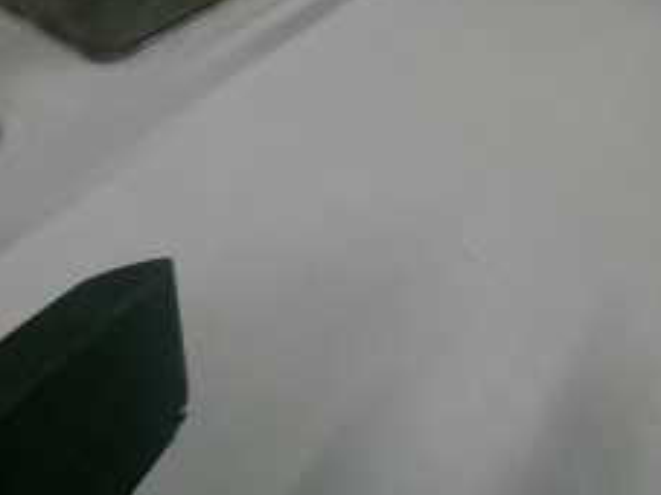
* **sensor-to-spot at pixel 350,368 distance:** 0.144 m
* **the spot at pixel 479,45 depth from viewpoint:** 0.227 m
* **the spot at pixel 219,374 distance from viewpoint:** 0.143 m
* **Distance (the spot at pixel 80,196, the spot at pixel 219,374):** 0.066 m
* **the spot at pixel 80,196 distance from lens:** 0.176 m
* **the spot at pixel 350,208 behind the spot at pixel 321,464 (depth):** 0.044 m
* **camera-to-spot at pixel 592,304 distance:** 0.155 m
